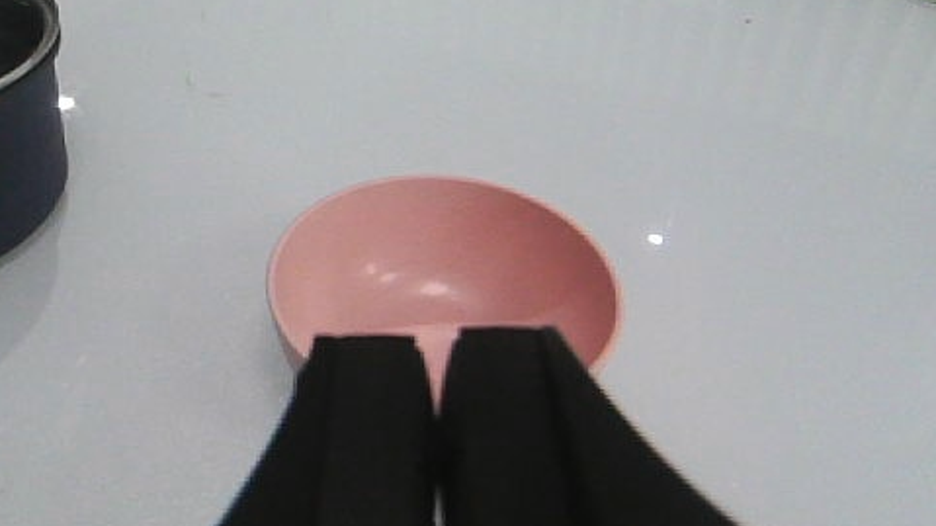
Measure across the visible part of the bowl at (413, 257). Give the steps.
Real span: about 13.5 cm
Opposite edges: (268, 286), (618, 286)
Span in the image = 618 - 268 = 350 px
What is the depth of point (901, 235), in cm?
51.4
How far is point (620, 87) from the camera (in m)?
0.627
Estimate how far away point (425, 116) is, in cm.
57.9
